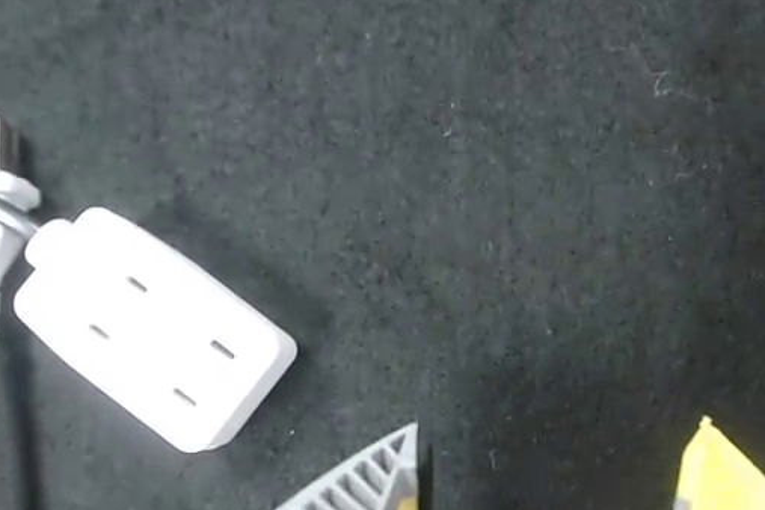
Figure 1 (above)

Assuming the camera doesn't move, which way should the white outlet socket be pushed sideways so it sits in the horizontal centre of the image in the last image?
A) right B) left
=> A) right
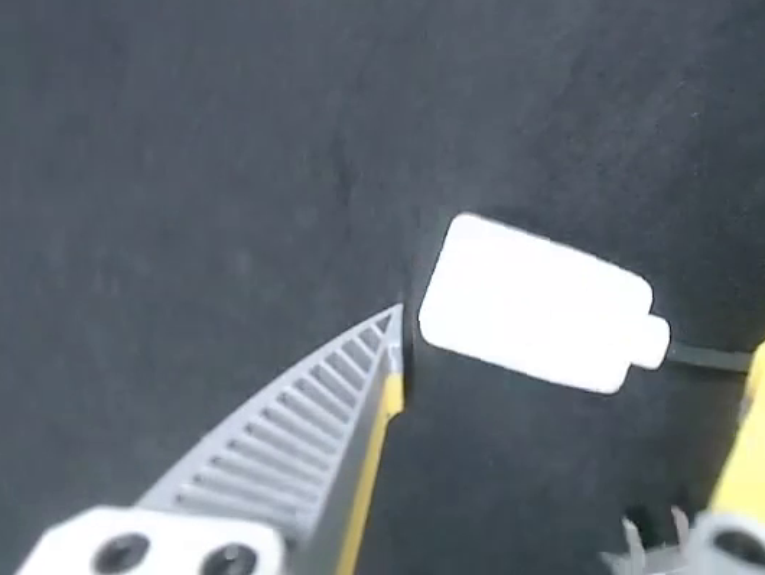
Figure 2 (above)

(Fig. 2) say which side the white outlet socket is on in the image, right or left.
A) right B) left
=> A) right
